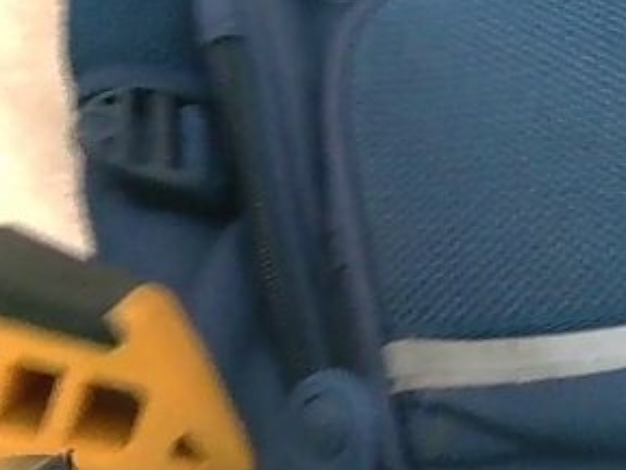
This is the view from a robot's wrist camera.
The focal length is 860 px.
The distance from the camera to the buckle at [151, 135] comes out to 218 millimetres.
For the buckle at [151, 135], the width is 36 millimetres.
